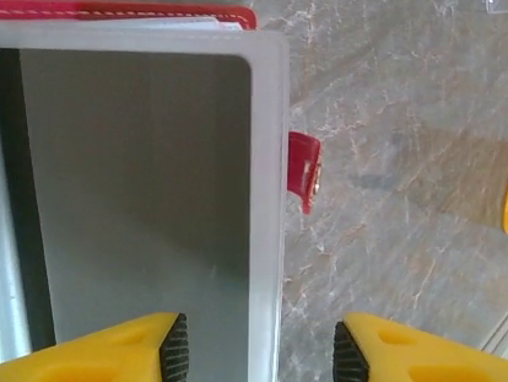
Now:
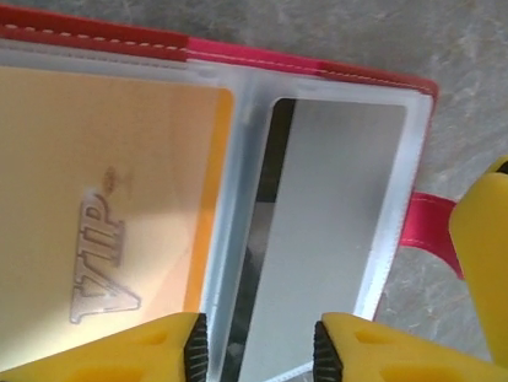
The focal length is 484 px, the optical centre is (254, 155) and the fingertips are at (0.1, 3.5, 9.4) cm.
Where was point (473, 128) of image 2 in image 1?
[320, 53]
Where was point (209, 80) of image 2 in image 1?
out of view
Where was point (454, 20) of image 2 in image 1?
out of view
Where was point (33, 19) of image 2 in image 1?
out of view
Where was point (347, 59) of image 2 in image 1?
out of view
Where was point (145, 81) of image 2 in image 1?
out of view
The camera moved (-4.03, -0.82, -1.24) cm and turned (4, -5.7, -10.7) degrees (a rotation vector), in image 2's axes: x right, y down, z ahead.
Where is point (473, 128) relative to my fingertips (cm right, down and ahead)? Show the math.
Same point in image 1: (320, 53)
Lens distortion: small
Corrected for the turn = (320, 53) rotated by (-4, 5.7, 10.7) degrees = (384, 105)
Parallax in x = 384 - 473 = -89 px
Pixels from centre = 384 - 254 = 130 px
Depth = (focal length × move right - pixels from centre × move ahead) / parallax = (484 × (-4.03) - 130 × (-1.24)) / (-89) = (-1950.52 - (-161.2)) / (-89) = -1789.32 / (-89) = 20.1 cm
Right of the camera = (x - centre x) × depth / focal length = (473 - 254) × 20.1 / 484 = 9.1 cm
Down from the camera = (y - centre y) × depth / focal length = (128 - 155) × 20.1 / 484 = -1.1 cm
Offset = (right, down, depth) - fingertips = (9.1, -1.1, 20.1) - (0.1, 3.5, 9.4) = (9.0, -4.6, 10.7) cm
Is that point where the fingertips would close? no
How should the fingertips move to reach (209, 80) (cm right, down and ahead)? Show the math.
Same point in image 1: out of view, so can't triangulate
Depth by eye ≈ 10.3 cm
Right of the camera = (x - centre x) × depth / focal length = (209 - 254) × 10.3 / 484 = -1.0 cm
Down from the camera = (y - centre y) × depth / focal length = (80 - 155) × 10.3 / 484 = -1.6 cm
Offset = (right, down, depth) - fingertips = (-1.0, -1.6, 10.3) - (0.1, 3.5, 9.4) = (-1.1, -5.1, 0.9) cm
Is that point where the fingertips would close? no
